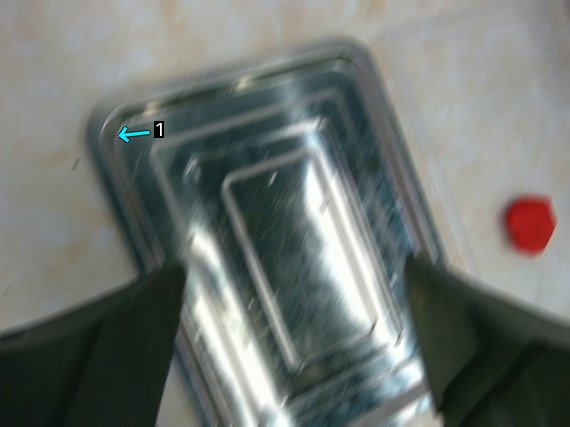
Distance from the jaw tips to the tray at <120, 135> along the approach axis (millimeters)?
The remaining forward travel before the fingers are even with the tray at <120, 135> is 160 mm.
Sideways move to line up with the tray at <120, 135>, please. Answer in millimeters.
Lining my fingers up with the tray at <120, 135> takes a sideways move of 141 mm left.
